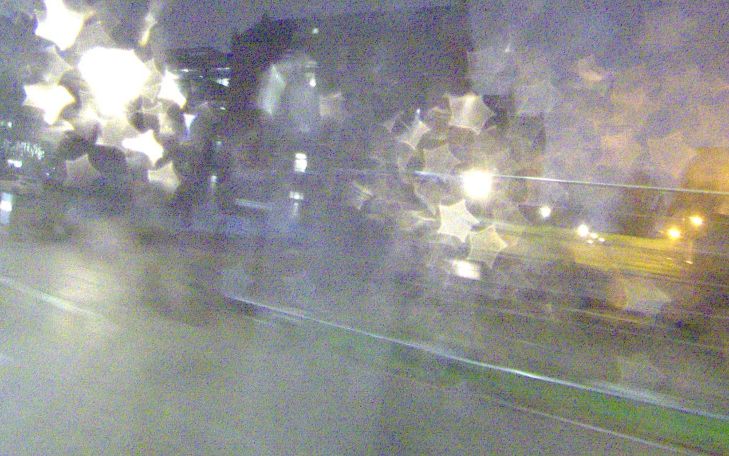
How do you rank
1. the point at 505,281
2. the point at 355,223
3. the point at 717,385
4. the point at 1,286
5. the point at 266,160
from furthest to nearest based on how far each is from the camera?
the point at 266,160, the point at 505,281, the point at 1,286, the point at 717,385, the point at 355,223

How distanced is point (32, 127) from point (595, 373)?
71385 millimetres

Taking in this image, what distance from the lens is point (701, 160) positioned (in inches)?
2510

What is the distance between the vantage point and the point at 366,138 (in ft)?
7.13

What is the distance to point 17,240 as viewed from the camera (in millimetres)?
14415

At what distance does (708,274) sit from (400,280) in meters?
6.52

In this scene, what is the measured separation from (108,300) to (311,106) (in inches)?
1771

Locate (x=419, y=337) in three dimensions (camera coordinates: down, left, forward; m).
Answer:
(1.35, -0.69, 7.41)

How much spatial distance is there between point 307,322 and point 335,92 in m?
5.67

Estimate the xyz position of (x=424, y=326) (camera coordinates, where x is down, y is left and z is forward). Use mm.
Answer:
(1357, -840, 8237)

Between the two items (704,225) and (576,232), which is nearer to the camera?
(704,225)

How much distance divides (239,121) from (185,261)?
43.7m

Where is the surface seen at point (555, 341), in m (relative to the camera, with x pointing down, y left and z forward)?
(1.57, -2.72, 8.48)

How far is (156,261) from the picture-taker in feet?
43.0

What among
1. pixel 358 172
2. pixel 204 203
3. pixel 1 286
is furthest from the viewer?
pixel 204 203

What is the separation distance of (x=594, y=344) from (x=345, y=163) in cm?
765

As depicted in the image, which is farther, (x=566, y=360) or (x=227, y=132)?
(x=227, y=132)

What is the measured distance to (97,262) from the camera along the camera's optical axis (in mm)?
11502

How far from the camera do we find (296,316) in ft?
26.7

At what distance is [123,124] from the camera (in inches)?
2514

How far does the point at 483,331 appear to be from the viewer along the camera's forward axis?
854 centimetres

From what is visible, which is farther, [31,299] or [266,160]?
[266,160]

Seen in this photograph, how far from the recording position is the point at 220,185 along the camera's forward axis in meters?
56.0
